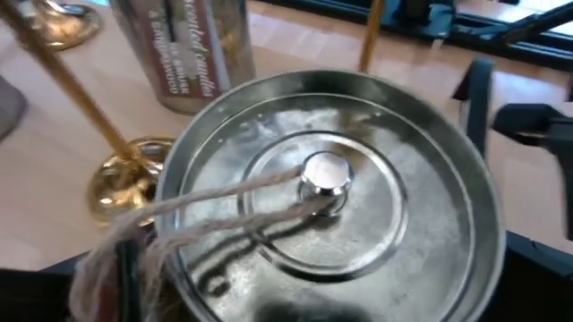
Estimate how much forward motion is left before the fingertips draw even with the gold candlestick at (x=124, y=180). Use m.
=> That'd be 0.047 m.
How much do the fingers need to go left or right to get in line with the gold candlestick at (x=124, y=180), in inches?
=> Roughly 3.9 in to the left.
